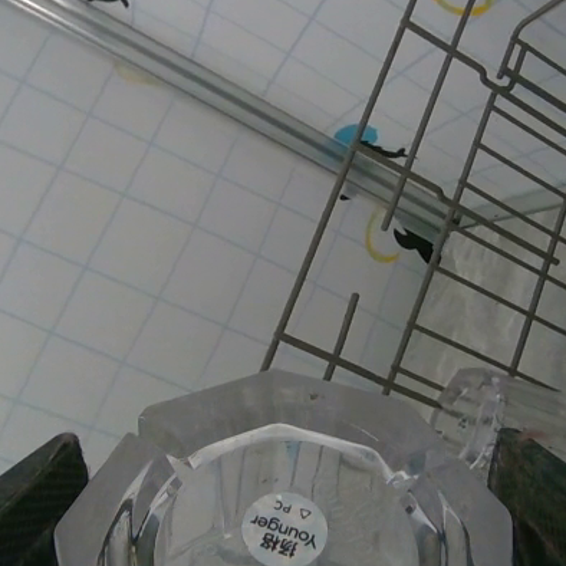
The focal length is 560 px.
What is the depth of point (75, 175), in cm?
62.6
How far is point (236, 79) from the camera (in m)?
0.642
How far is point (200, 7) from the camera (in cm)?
54.0
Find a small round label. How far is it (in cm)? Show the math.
Position in the image: (285, 529)
Edge pixels: (242, 531), (326, 531)
Size in the image = 326 - 242 = 84 px
Physical size ≈ 1.3 cm
Depth = focal length * physical size / size in the image = 560 * 1.3 / 84 = 8.7 cm
